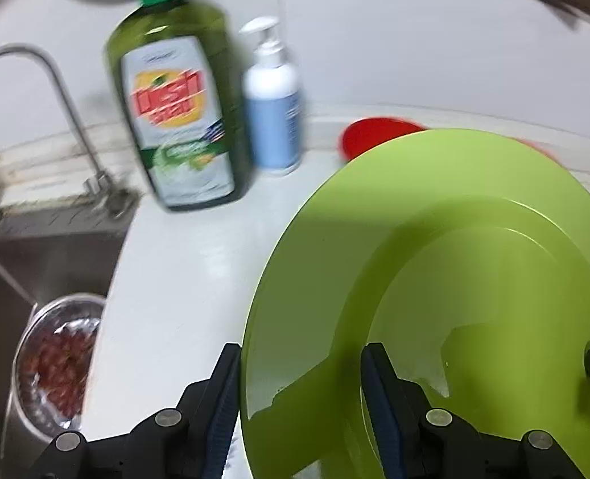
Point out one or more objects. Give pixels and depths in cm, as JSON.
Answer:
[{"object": "white pump bottle", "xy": [273, 103], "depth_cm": 32.6}, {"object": "green plate", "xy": [444, 308], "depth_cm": 12.9}, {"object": "green dish-soap bottle", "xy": [176, 103], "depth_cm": 26.9}]

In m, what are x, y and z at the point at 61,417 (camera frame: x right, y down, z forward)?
(-0.341, 0.250, 0.373)

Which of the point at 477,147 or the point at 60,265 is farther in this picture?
the point at 60,265

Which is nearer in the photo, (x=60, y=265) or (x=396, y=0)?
(x=396, y=0)

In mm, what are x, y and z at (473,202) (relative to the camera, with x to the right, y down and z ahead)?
(78, -17, 138)

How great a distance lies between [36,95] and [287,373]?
1.628ft

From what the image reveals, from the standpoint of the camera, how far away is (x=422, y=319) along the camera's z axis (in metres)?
0.127

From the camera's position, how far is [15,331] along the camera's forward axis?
0.453m

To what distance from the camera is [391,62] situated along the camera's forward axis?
1.170ft

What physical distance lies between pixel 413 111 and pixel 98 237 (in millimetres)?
430

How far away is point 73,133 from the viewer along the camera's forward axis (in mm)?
409

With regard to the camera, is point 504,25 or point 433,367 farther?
point 504,25

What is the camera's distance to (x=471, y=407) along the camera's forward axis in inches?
4.50

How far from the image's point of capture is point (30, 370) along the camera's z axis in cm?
41.2

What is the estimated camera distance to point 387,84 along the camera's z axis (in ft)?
1.245

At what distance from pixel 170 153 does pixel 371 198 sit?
0.775 ft

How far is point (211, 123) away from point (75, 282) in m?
0.371

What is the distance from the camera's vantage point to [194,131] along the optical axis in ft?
0.966
